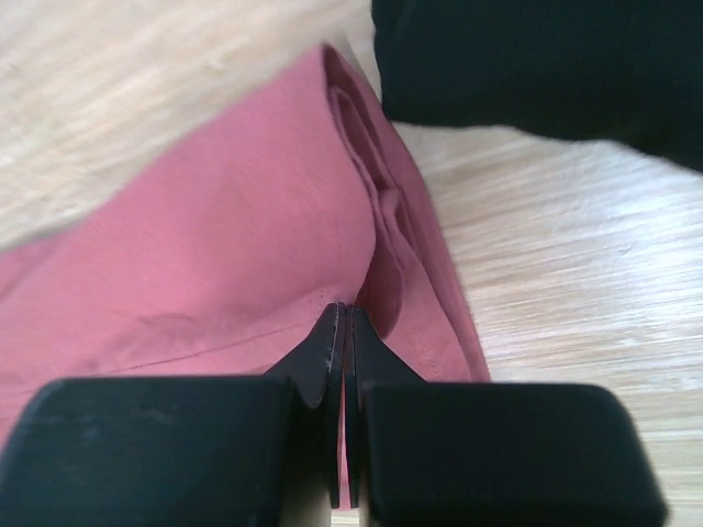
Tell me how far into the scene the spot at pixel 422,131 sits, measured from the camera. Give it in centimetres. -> 17.2 centimetres.
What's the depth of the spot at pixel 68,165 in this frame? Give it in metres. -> 0.237 metres.
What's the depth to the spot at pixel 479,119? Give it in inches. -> 5.4 inches.
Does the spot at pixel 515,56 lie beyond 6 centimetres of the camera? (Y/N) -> Y.
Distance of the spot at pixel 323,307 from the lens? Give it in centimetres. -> 19.8 centimetres.
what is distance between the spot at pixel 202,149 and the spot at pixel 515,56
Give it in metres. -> 0.132 metres.
